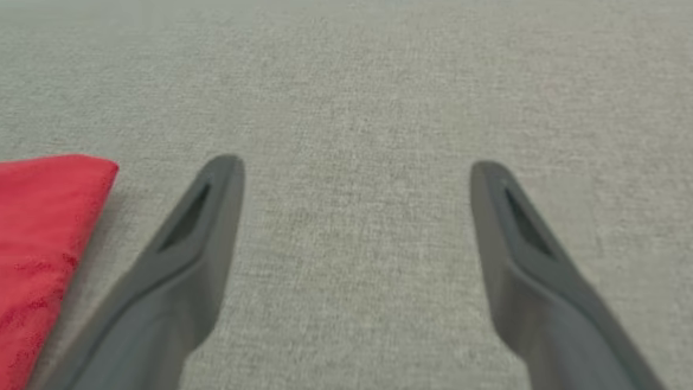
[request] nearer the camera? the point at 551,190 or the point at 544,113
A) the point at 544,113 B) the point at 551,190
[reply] B
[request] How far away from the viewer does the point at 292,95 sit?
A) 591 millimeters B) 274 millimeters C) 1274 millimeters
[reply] B
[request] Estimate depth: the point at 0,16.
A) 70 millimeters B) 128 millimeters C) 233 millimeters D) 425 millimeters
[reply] D
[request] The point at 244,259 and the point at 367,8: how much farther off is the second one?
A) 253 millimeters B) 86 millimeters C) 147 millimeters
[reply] C
